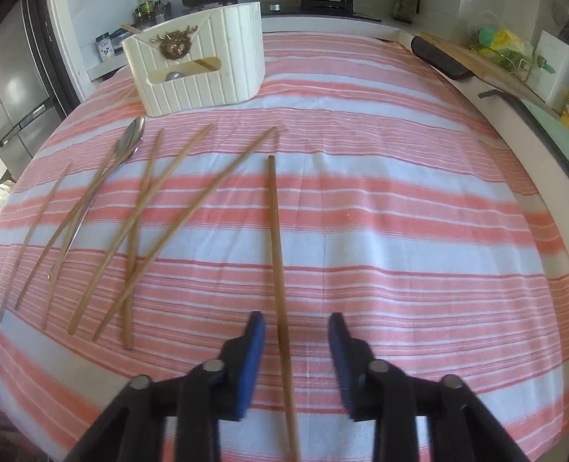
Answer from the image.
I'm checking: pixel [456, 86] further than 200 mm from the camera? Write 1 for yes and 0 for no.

1

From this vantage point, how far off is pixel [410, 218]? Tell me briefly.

About 164 mm from the camera.

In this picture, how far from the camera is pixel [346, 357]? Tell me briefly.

74 mm or so.

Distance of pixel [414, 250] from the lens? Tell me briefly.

149 mm.

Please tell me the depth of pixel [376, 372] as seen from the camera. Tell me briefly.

Roughly 64 mm from the viewpoint.

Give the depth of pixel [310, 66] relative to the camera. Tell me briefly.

328 mm from the camera.

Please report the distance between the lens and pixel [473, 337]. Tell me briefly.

Looks like 111 mm.

